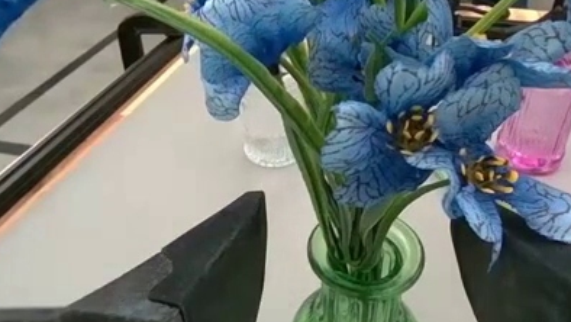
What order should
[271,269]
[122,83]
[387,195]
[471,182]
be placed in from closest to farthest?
[471,182], [387,195], [271,269], [122,83]

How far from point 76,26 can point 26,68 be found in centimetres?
60.7

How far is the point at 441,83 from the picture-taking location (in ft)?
0.292

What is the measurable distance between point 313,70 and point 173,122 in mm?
448

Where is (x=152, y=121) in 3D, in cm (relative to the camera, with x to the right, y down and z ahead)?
(-14.9, -4.6, 54.0)

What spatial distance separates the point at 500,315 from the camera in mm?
83

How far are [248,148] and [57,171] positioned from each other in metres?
0.187

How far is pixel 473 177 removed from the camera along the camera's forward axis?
0.084 meters

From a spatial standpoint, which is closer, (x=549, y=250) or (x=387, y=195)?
(x=549, y=250)

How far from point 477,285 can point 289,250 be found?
302mm

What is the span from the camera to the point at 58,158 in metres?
0.481

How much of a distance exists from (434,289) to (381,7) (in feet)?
0.985

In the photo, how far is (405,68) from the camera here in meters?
0.091

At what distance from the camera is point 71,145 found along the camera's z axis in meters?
0.495

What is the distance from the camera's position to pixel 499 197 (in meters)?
0.083

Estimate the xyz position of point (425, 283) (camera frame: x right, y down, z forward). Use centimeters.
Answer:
(10.7, 9.3, 35.7)

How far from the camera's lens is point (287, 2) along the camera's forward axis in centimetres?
9.7

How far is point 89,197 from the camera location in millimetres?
443

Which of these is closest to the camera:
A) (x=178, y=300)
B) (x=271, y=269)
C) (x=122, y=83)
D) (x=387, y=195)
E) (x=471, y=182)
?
(x=178, y=300)

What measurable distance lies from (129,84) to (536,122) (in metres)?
0.456

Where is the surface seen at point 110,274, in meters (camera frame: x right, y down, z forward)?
(-0.133, 0.087, 0.375)

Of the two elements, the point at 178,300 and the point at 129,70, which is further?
the point at 129,70

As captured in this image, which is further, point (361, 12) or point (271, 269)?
point (271, 269)
